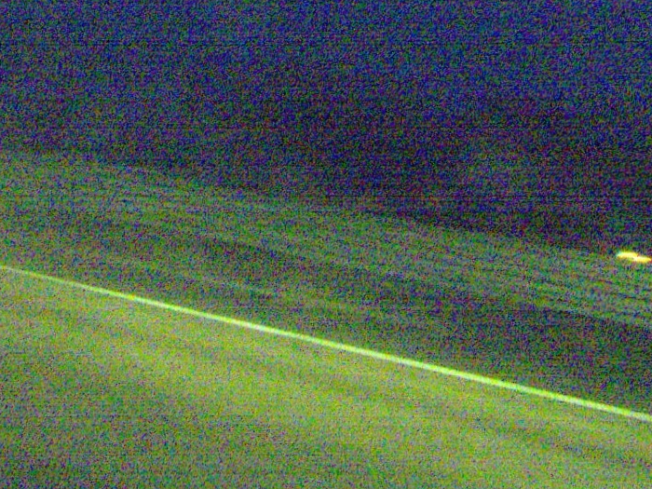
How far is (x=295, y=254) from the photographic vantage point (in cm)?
1311

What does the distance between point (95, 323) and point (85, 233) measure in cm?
606

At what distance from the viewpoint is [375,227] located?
12.7 metres

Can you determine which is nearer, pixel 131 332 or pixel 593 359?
pixel 131 332

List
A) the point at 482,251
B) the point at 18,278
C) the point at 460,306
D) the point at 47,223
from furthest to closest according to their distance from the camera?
the point at 47,223
the point at 460,306
the point at 482,251
the point at 18,278

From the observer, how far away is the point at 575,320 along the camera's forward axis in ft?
39.6

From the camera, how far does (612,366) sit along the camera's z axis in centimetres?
1137

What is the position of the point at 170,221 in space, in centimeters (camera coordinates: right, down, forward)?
(-240, -34, 1397)

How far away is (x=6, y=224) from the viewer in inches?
603

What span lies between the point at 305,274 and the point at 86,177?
13.8ft

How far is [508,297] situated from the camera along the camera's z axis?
39.3 feet

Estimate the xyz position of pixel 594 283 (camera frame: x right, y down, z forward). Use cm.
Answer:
(315, 43, 1157)

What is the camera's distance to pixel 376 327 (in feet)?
40.4

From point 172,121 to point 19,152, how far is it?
19703 mm

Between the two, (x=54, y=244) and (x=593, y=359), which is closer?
(x=593, y=359)

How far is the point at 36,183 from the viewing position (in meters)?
14.9

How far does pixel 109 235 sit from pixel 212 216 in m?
1.93

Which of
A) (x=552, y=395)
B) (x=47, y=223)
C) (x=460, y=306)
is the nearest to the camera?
(x=552, y=395)

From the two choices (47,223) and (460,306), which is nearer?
(460,306)

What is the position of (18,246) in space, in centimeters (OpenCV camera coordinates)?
(-503, 5, 1454)

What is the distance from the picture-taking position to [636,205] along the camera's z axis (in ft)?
39.5

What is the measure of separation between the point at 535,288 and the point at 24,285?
245 inches

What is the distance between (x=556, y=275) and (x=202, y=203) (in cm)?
513
